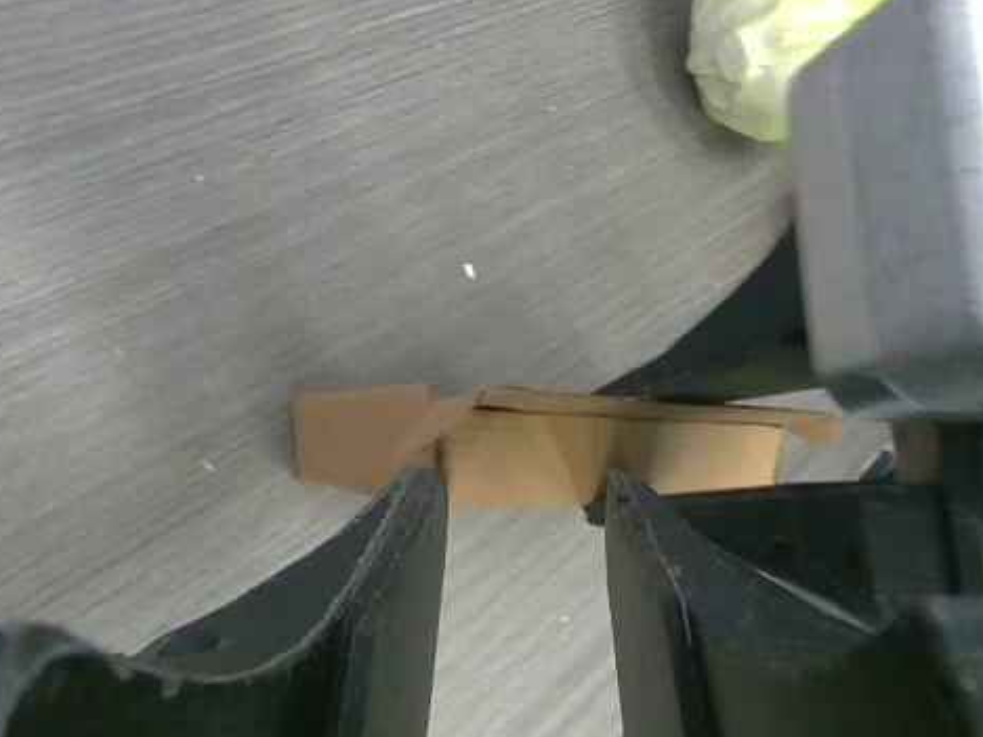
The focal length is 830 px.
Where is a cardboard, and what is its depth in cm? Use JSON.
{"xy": [509, 446], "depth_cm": 19.9}
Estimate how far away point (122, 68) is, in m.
0.235
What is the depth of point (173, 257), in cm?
23.8
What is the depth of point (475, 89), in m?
0.309
